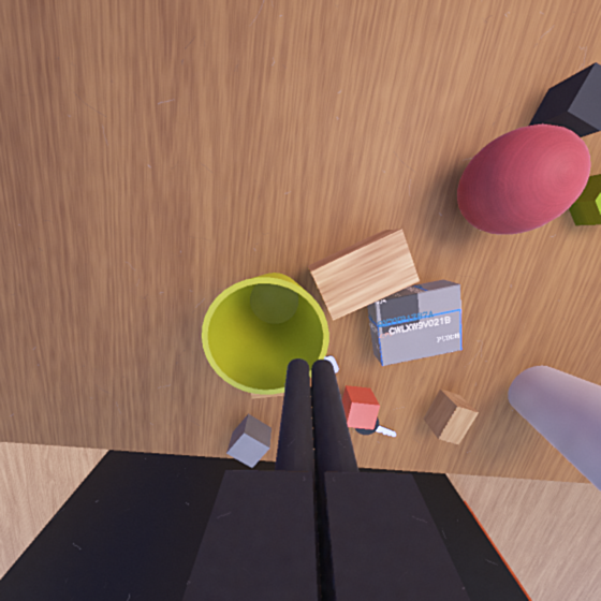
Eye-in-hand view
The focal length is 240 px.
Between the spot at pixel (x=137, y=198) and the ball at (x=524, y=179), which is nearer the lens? ball at (x=524, y=179)
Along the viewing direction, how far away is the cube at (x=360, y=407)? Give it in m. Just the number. 0.217
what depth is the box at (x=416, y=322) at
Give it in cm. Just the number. 20.1
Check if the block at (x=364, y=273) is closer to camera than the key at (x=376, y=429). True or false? True
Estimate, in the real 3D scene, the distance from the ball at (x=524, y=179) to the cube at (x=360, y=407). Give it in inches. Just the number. 7.7
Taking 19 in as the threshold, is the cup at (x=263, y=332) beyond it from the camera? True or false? False
